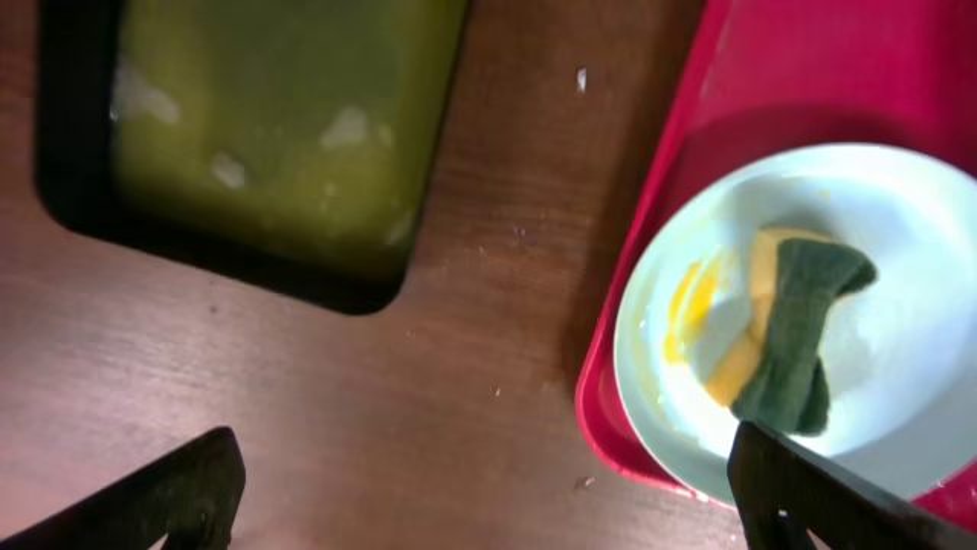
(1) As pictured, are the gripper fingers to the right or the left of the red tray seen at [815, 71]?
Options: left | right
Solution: left
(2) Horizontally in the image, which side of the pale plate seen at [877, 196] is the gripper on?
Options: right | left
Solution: left
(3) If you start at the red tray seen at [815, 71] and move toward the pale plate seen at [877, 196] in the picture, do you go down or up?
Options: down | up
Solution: down
